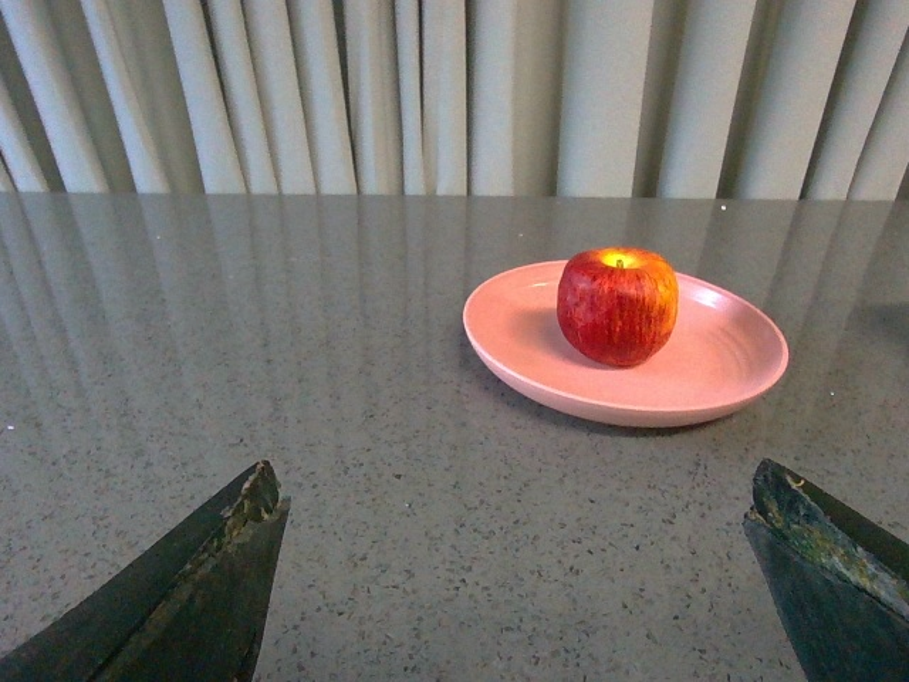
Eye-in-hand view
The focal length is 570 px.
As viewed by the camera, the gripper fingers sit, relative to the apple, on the left.
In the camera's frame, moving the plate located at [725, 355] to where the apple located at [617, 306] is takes 8 cm to the left, 3 cm up and 4 cm back.
